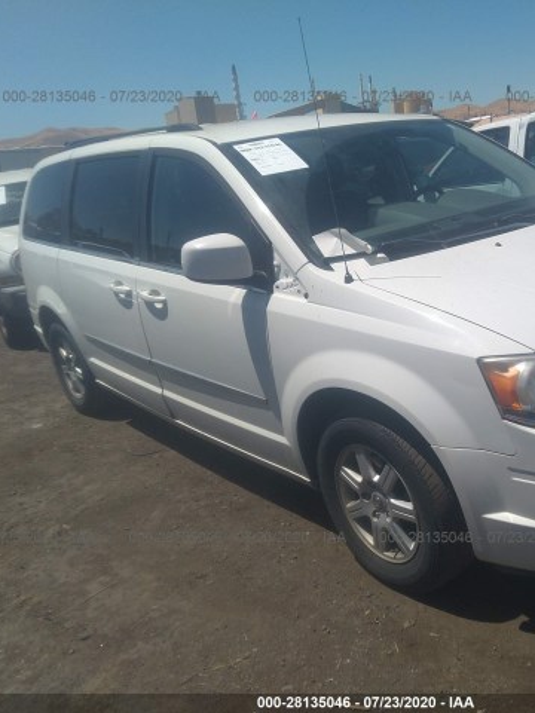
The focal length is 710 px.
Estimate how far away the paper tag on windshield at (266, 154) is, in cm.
335.0
